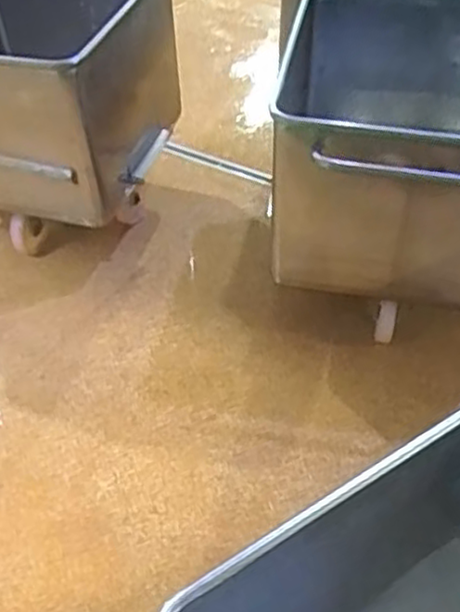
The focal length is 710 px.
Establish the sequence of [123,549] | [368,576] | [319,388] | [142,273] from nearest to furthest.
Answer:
[368,576] → [123,549] → [319,388] → [142,273]

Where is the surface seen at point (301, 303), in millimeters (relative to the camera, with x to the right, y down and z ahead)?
(191, -6, 1892)

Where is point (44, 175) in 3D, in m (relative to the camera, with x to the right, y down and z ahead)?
(-0.453, -0.315, 1.790)

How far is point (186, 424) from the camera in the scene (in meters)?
1.609

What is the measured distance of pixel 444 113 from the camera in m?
1.954

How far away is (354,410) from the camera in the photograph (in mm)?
1645

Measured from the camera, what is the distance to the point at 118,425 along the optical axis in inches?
63.43

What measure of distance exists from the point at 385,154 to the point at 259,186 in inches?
34.43

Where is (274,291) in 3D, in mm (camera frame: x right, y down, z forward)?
(122, -38, 1940)

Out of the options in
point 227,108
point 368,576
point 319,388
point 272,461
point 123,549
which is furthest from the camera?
point 227,108

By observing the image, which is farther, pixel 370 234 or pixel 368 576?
pixel 370 234

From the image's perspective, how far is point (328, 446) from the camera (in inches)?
61.68

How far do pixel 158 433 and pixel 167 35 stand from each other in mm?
1066

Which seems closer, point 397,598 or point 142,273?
point 397,598

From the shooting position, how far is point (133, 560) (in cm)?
136.2

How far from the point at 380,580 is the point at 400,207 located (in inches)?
36.14

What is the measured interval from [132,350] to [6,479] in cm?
45.1

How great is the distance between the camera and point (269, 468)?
151.3cm

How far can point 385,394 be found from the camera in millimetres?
1674

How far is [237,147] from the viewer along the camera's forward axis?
8.627 ft

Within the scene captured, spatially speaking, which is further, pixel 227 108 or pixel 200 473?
pixel 227 108

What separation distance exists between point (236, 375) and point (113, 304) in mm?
409

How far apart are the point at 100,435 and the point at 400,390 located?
28.04 inches
